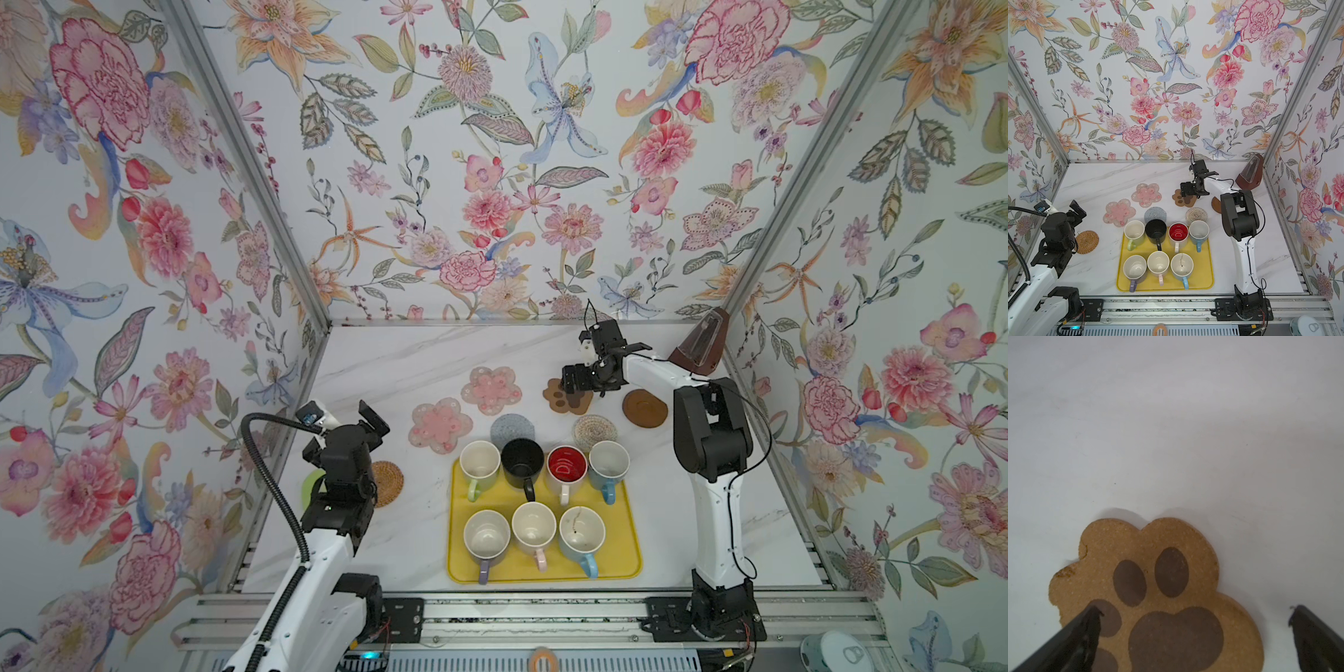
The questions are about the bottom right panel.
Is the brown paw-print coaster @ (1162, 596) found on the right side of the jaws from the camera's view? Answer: No.
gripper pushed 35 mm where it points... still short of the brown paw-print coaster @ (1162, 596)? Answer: No.
